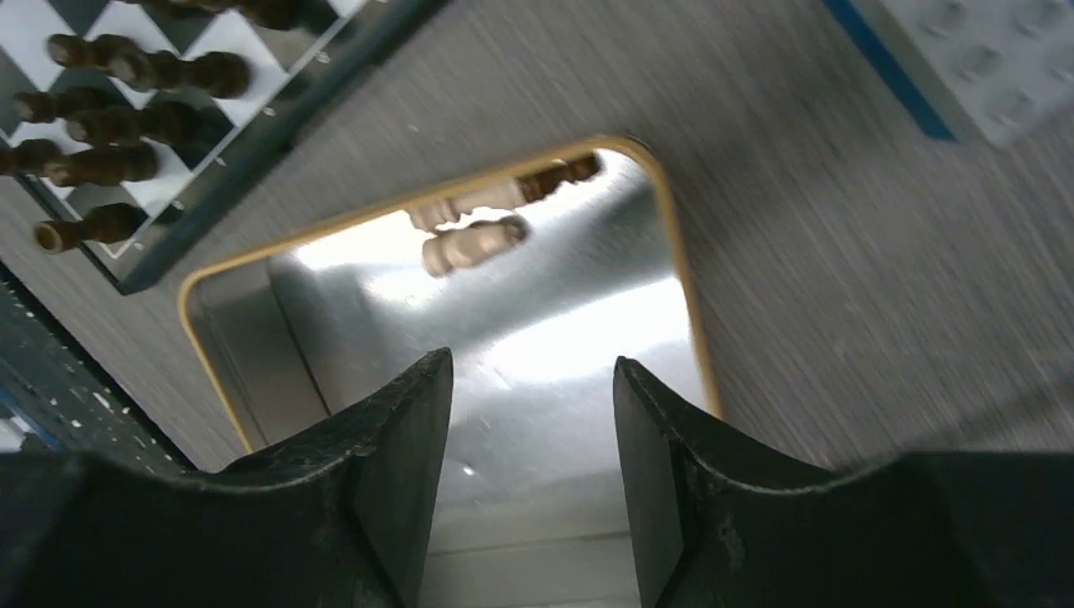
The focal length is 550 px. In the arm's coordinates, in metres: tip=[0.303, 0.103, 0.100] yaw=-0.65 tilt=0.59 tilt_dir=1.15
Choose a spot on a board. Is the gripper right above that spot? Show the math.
Board: pixel (307, 57)
Where the gripper would land: (564, 282)
Gap right in the picture ~ -0.097 m
Gap up in the picture ~ 0.087 m
Picture right, in the arm's axes = (cos(yaw), sin(yaw)) = (cos(-0.65), sin(-0.65)) = (0.796, -0.605)
Picture up, in the arm's axes = (-sin(yaw), cos(yaw)) = (0.605, 0.796)
Move = gap right * picture right + gap up * picture up = -0.097 * (0.796, -0.605) + 0.087 * (0.605, 0.796) = (-0.025, 0.128) m
New position = tip + move = (0.303, 0.103) + (-0.025, 0.128) = (0.278, 0.231) m
Distance to move = sqrt((-0.025)**2 + 0.128**2) = 0.130 m
Lined up (within 0.02 m)? 0.130 >= 0.02, so no
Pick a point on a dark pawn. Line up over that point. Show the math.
Dark pawn: pixel (113, 221)
Where the gripper would land: (564, 282)
Gap right in the picture ~ -0.196 m
Gap up in the picture ~ 0.023 m
Picture right, in the arm's axes = (cos(yaw), sin(yaw)) = (cos(-0.65), sin(-0.65)) = (0.796, -0.605)
Picture up, in the arm's axes = (-sin(yaw), cos(yaw)) = (0.605, 0.796)
Move = gap right * picture right + gap up * picture up = -0.196 * (0.796, -0.605) + 0.023 * (0.605, 0.796) = (-0.142, 0.137) m
New position = tip + move = (0.303, 0.103) + (-0.142, 0.137) = (0.161, 0.240) m
Distance to move = sqrt((-0.142)**2 + 0.137**2) = 0.197 m
Lined up to begin with (within 0.02 m)? 0.197 >= 0.02, so no
